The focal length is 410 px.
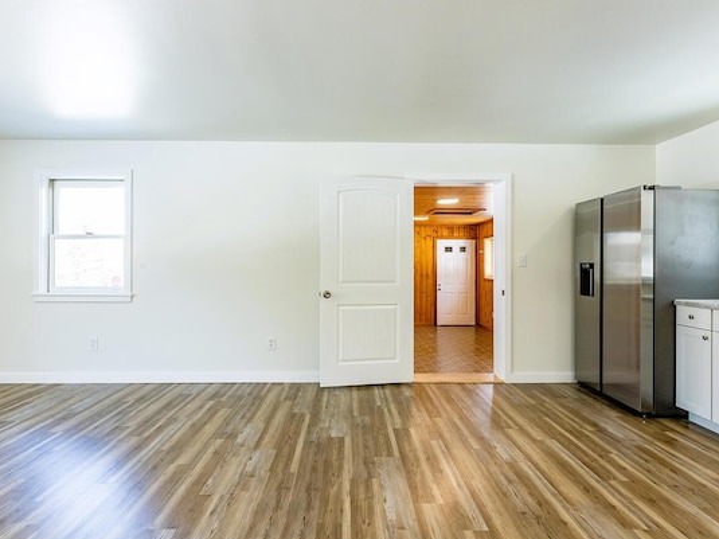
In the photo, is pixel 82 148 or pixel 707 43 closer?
pixel 707 43

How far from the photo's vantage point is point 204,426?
9.75 feet

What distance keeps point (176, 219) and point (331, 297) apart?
5.66ft

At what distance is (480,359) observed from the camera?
529 centimetres

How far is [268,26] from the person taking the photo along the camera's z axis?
2064 mm

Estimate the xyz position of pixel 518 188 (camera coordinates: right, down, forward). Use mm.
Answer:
(1584, -808, 4152)

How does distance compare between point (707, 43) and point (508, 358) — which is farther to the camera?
point (508, 358)

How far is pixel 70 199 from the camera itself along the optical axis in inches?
164

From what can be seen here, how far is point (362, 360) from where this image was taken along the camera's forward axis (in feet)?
13.1

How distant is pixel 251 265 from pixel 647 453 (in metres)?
3.42

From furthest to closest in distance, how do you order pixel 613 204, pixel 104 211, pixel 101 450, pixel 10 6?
pixel 104 211 > pixel 613 204 > pixel 101 450 > pixel 10 6

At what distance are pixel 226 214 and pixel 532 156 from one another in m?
3.11

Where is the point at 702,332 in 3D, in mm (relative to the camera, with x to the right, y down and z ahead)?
(2449, 451, 2995)

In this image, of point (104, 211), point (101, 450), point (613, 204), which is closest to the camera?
point (101, 450)

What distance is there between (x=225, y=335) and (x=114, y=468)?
5.89ft

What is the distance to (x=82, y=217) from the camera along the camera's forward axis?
13.7 ft

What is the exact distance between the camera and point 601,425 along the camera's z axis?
10.0ft

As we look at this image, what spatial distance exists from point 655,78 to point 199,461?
3.68 metres

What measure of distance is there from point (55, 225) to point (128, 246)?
832mm

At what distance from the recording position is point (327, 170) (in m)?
4.11

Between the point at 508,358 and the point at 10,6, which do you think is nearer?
the point at 10,6

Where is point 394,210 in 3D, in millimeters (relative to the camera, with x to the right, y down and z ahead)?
(339, -579, 4042)

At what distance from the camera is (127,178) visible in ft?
13.3
